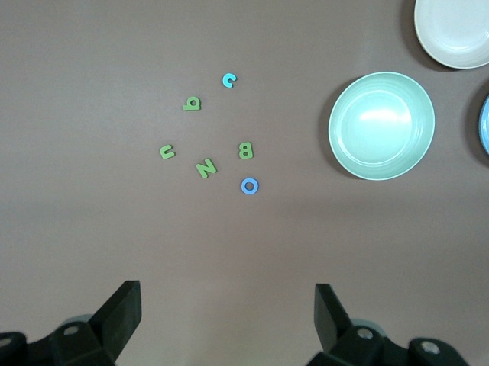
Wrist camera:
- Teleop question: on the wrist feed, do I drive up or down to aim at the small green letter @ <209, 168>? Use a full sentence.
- Pointing the TCP at the small green letter @ <209, 168> means moving it in the image up.
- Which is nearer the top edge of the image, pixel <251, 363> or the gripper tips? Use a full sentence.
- The gripper tips are closer to the top edge than pixel <251, 363>.
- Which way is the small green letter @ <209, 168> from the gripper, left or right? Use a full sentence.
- From the hand's current position, the small green letter @ <209, 168> is to the left.
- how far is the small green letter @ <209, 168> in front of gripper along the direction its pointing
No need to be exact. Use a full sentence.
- The forward offset of the small green letter @ <209, 168> from the gripper's fingertips along the approach axis is 0.42 m.
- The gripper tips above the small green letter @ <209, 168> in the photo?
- No.
